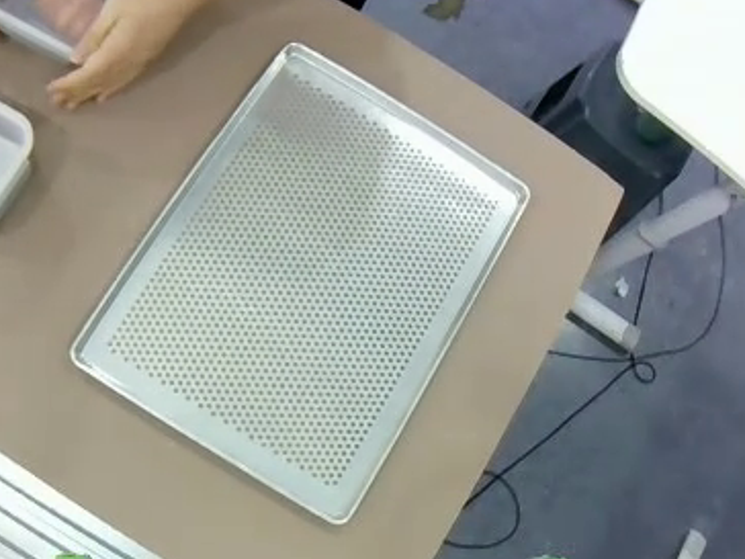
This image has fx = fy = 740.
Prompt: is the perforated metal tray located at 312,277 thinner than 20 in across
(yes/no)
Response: Yes.

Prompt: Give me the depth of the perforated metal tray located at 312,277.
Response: 72.2 cm.

